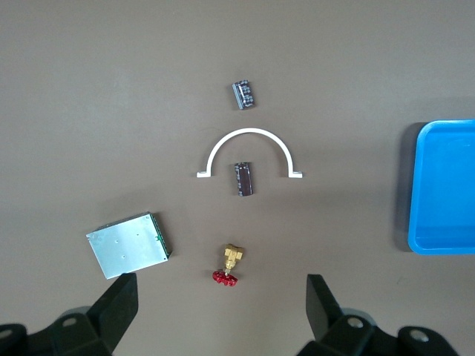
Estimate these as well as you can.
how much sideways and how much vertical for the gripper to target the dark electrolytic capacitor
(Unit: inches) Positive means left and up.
[-0.6, 1.8]
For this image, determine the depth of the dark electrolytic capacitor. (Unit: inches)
21.2
